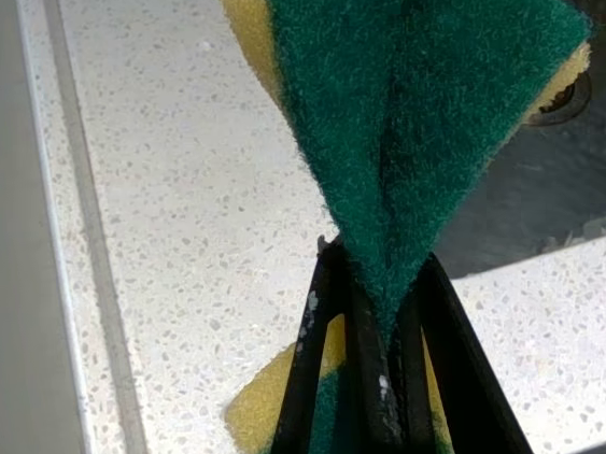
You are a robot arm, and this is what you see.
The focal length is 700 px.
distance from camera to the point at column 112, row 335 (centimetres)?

33.9 centimetres

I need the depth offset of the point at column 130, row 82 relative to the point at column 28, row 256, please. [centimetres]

13.3 centimetres

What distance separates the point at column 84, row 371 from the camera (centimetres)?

31.9 centimetres

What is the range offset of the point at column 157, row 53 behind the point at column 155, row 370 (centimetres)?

12.1 centimetres

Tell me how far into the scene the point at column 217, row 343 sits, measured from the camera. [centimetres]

34.4 centimetres

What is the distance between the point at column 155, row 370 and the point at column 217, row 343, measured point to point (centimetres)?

3.3 centimetres

